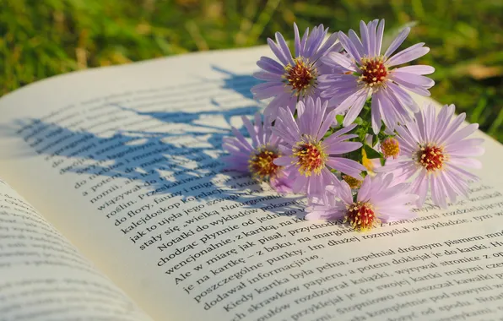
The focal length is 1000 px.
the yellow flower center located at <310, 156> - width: 0.010 m
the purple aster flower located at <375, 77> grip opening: 0.034 m
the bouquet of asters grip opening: 0.074 m
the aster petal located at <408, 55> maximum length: 0.014 m
